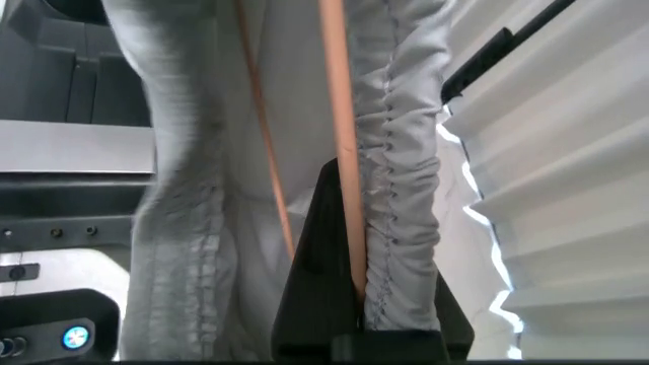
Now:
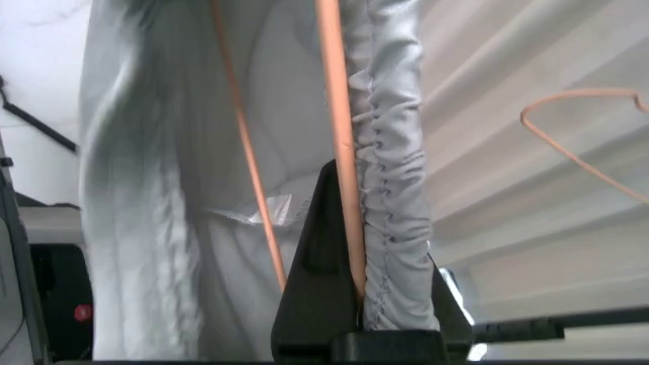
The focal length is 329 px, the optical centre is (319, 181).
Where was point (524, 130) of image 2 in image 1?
out of view
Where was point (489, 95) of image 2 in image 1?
[641, 177]
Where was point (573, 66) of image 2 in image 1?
out of view
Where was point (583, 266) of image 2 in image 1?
out of view
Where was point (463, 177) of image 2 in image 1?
[586, 263]
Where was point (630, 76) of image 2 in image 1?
out of view
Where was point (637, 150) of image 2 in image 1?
out of view
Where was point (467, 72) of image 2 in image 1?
[615, 145]
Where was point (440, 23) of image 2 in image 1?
[587, 85]
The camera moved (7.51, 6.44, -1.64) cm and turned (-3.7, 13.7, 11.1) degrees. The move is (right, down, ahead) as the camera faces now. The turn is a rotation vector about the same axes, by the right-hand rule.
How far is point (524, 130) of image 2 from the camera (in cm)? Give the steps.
Same point in image 1: out of view, so can't triangulate
Depth ≈ 106.9 cm
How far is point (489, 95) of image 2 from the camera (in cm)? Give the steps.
Same point in image 1: (641, 177)
Lens distortion: too large to triangulate
Depth ≈ 114.7 cm
